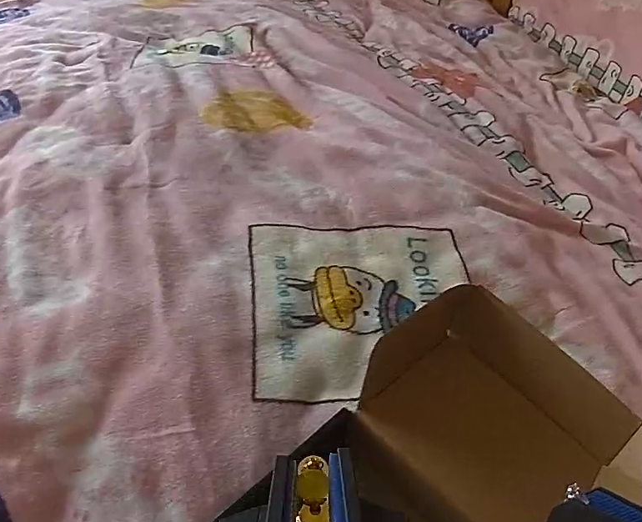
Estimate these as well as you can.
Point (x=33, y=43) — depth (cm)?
76.2 cm
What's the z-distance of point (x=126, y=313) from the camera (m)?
0.345 m
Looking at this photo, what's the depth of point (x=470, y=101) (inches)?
28.1 in
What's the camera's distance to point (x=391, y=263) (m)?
0.429 m
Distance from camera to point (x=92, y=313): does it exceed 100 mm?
yes
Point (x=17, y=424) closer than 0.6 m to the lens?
yes
